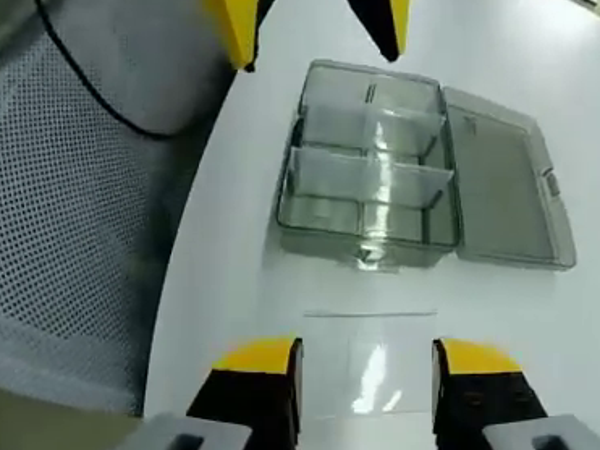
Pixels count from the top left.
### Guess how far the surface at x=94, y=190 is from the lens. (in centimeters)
22.1

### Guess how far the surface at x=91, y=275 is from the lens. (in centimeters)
20.9

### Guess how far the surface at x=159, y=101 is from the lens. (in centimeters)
27.8

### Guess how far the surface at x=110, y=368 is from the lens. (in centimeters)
19.1

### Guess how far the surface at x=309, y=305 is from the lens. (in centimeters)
22.5

